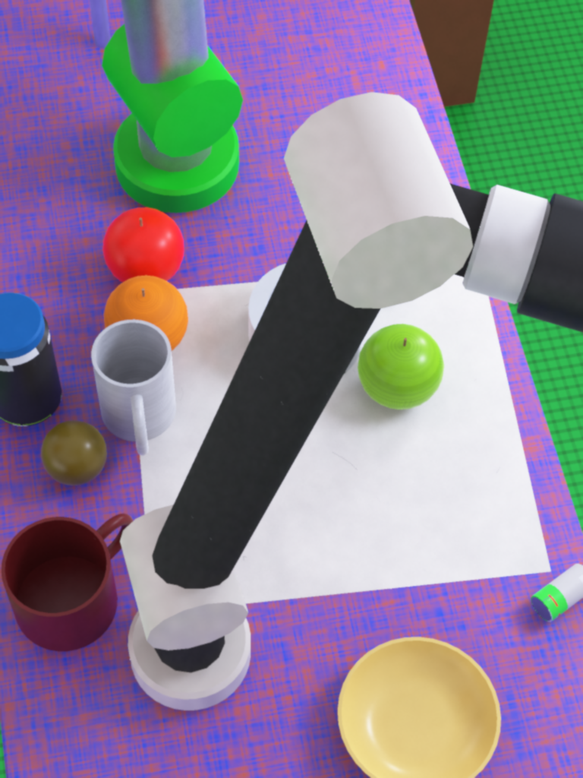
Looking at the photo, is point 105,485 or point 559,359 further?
point 559,359

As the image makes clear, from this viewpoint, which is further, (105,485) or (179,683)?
(105,485)

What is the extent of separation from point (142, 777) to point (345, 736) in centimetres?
16.5

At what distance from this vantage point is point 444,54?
8.709 ft

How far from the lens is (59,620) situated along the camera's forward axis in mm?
1184

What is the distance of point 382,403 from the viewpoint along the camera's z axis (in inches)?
52.75

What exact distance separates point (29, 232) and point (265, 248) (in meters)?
0.23

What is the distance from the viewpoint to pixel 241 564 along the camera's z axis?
50.59 inches

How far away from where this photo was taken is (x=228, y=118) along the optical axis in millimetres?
1402

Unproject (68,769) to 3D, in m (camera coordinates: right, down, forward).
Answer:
(-0.177, 0.302, 1.192)

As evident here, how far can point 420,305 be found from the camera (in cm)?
142.5

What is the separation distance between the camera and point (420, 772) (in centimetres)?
119.1

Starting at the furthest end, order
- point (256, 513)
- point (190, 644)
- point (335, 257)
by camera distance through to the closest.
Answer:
point (190, 644) > point (256, 513) > point (335, 257)

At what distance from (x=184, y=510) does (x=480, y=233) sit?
268 mm

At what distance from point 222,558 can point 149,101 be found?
50.3 centimetres

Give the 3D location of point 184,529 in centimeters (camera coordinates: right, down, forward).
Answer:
(-7.3, 9.5, 101.5)

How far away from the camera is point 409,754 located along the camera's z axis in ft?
3.94
